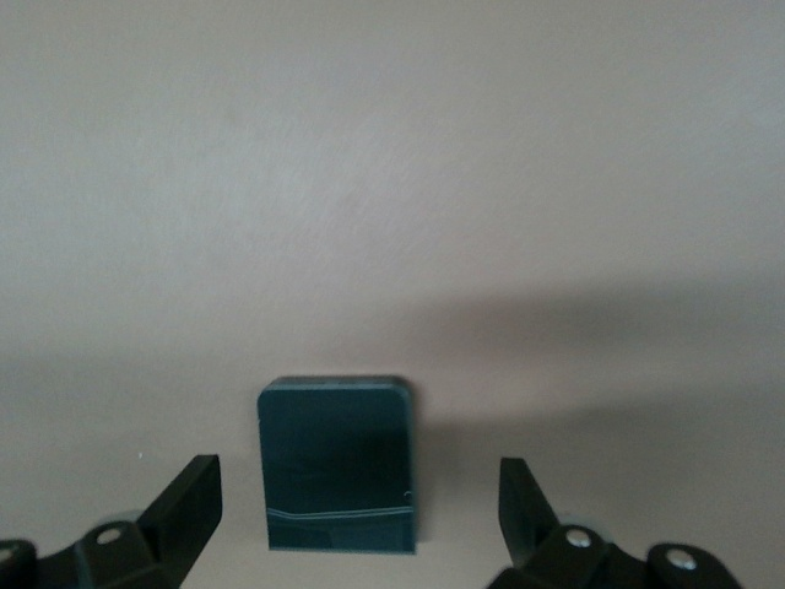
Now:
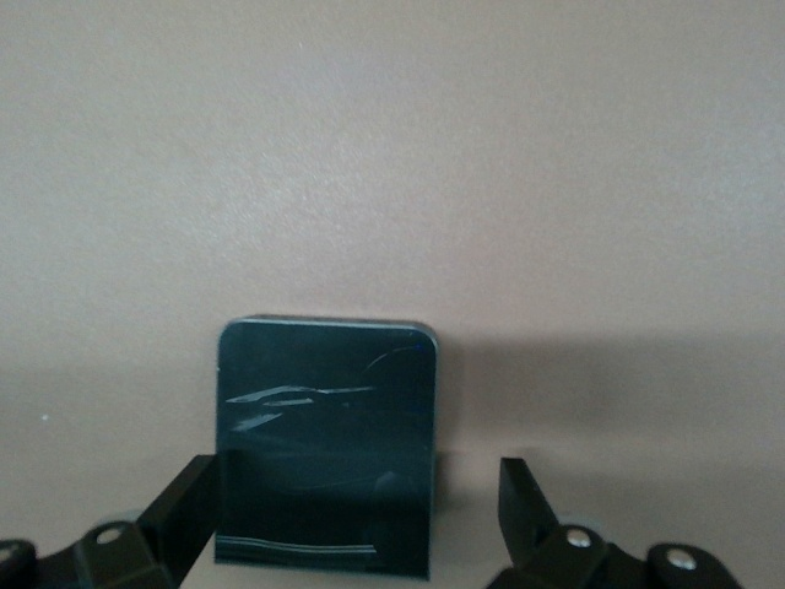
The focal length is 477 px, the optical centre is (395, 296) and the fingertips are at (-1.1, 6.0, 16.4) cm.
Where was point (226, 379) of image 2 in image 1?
[265, 437]
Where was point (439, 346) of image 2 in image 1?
[412, 396]
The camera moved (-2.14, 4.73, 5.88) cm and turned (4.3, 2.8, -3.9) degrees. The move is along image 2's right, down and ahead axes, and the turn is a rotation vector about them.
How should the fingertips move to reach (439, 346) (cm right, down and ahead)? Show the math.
Match in image 1: (412, 396)
Lens distortion: small
Without the rotation = (412, 396) rotated by (-4.3, -2.8, 3.9) degrees = (381, 434)
Shift in y = 434 - 346 = 88 px
Pixels from centre = 434 - 296 = 138 px
Depth = (focal length · move down - pixels from centre · move ahead) / shift = (477 · 4.73 - 138 · 5.88) / 88 = (2256.21 - 811.44) / 88 = 1444.77 / 88 = 16.4 cm
Right of the camera = (x - centre x) · depth / focal length = (439 - 395) · 16.4 / 477 = 1.5 cm
Down from the camera = (y - centre y) · depth / focal length = (346 - 296) · 16.4 / 477 = 1.7 cm
From the fingertips = (right, down, depth) - fingertips = (1.5, 1.7, 16.4) - (-1.1, 6.0, 16.4) = (2.6, -4.3, 0.0) cm
Between the fingers? no
